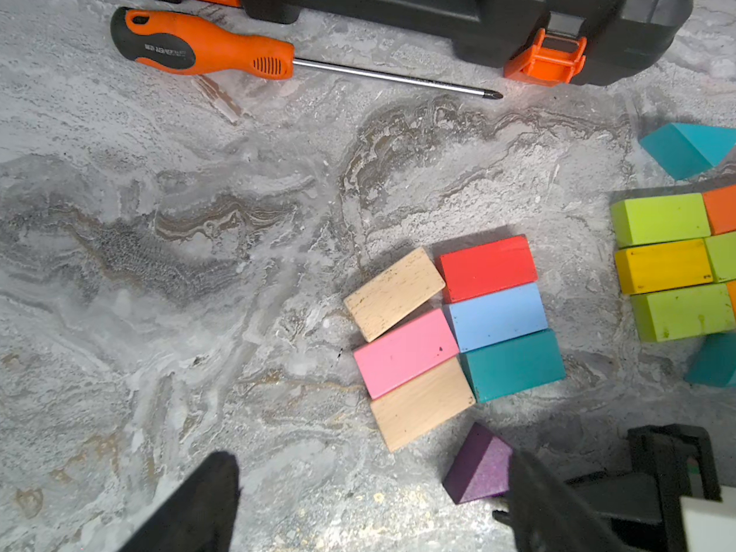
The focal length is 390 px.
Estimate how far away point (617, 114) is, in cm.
29.5
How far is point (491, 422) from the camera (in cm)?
25.0
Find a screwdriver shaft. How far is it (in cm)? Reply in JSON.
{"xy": [299, 61], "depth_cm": 27.0}
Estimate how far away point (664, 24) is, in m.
0.227
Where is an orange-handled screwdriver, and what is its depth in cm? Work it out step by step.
Position in the image: (170, 41)
Opposite edges: (111, 31), (497, 99)
Size in the image = √((497 − 111)² + (99 − 31)²) = 392 px
Actual size ≈ 25.3 cm
Depth = focal length × actual size / size in the image = 390 × 25.3 / 392 = 25.2 cm
